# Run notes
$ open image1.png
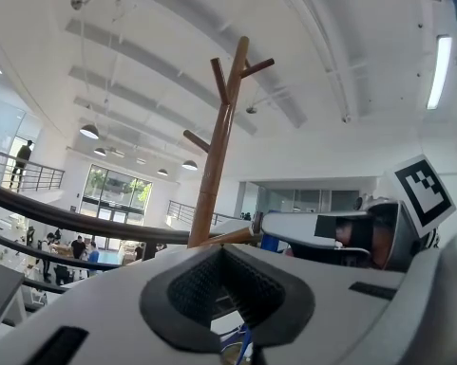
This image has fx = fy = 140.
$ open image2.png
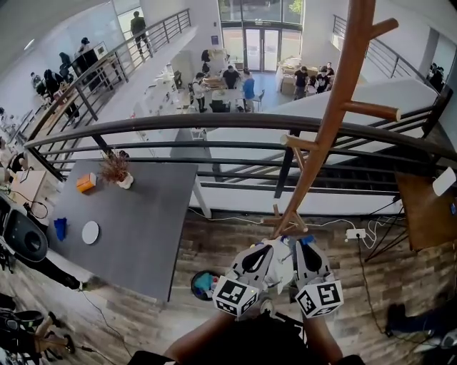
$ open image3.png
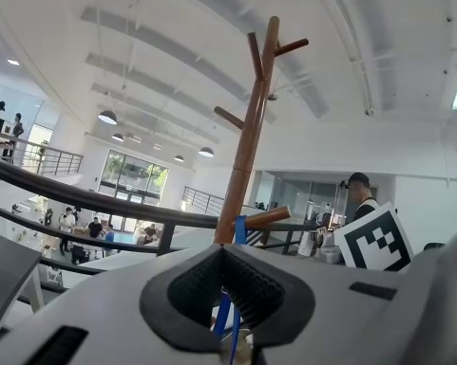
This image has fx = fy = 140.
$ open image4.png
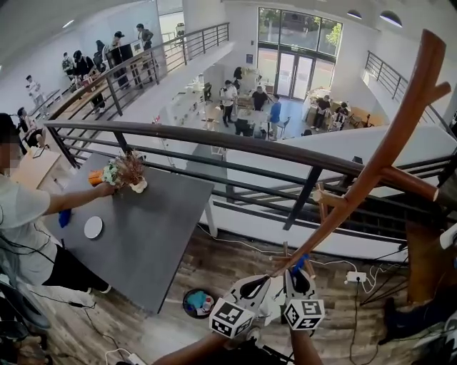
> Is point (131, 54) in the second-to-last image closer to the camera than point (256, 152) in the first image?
Yep
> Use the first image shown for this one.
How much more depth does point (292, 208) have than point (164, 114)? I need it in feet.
About 3.7 feet
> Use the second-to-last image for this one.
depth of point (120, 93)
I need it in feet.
About 11.6 feet
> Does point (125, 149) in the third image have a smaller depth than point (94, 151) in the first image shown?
Nope
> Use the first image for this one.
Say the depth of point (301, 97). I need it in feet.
About 8.4 feet
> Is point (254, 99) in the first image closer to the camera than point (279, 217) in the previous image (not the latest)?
Nope
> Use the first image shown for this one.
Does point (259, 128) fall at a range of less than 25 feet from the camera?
Yep
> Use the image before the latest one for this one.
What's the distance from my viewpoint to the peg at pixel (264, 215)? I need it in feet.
About 0.6 feet
